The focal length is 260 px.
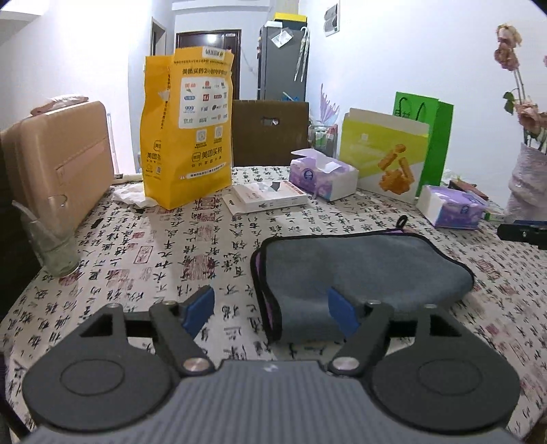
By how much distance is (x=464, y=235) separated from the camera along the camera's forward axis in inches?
17.21

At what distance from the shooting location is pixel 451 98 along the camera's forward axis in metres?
0.783

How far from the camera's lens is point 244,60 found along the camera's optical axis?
3.877 metres

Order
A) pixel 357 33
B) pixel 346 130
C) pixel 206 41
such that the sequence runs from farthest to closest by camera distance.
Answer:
pixel 206 41 > pixel 357 33 > pixel 346 130

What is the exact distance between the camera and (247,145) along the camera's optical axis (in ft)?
4.046

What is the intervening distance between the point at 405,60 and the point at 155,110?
4.296 ft

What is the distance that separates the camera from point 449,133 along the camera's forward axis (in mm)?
536

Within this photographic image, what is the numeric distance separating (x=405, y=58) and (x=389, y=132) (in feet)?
3.152

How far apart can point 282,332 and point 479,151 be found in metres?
0.995

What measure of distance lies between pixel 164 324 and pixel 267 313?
20.5cm

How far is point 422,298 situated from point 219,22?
4.987m

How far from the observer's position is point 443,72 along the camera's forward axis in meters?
0.782

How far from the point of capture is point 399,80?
111.6cm

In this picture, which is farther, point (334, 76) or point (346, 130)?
point (334, 76)

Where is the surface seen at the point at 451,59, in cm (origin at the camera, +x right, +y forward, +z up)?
(76.8, 70.8, 72.2)

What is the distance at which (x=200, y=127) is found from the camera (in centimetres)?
42.3

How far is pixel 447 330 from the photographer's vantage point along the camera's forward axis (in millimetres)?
71

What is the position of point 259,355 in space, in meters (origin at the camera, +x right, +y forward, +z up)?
(-0.012, 0.230, -0.125)

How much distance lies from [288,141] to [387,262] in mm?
1036

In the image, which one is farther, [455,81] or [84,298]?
[455,81]

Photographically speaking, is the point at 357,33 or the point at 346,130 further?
the point at 357,33

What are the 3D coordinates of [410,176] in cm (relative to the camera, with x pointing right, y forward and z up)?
(32.6, 52.9, 12.2)

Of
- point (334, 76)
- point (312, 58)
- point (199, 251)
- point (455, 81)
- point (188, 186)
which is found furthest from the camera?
point (312, 58)
